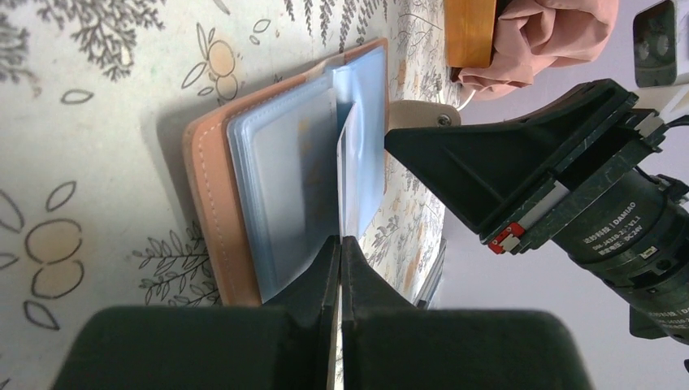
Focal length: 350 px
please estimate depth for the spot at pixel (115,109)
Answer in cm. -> The spot at pixel (115,109) sits about 7.4 centimeters away.
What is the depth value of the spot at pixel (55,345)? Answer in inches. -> Estimated at 2.8 inches.
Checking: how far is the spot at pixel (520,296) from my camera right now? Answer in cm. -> Its depth is about 66.4 centimeters.
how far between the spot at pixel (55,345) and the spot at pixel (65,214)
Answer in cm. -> The distance is about 2.7 centimeters.
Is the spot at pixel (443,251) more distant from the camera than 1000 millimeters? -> No
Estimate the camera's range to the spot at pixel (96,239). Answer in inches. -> 3.0 inches from the camera.
